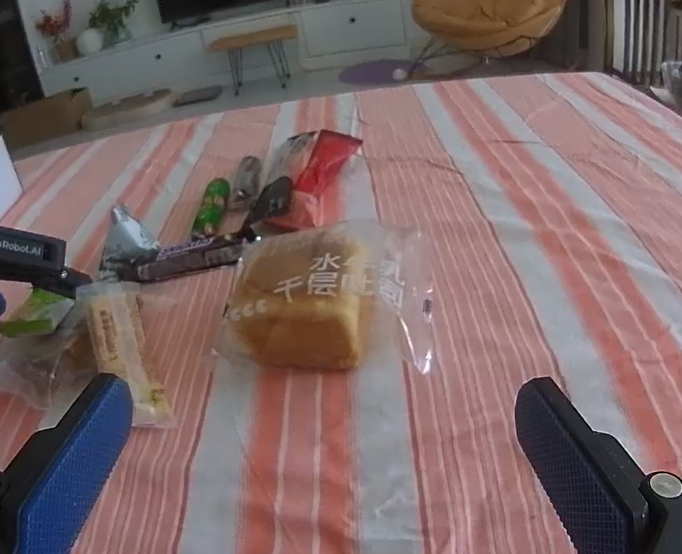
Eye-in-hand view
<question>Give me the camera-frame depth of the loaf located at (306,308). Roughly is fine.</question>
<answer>0.21 m</answer>
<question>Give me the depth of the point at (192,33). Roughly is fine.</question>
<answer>2.46 m</answer>
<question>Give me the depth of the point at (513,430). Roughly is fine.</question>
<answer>0.19 m</answer>
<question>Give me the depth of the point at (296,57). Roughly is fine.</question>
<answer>2.58 m</answer>
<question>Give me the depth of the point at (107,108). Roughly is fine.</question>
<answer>2.55 m</answer>
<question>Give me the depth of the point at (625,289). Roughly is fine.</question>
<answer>0.25 m</answer>
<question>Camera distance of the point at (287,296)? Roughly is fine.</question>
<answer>0.21 m</answer>
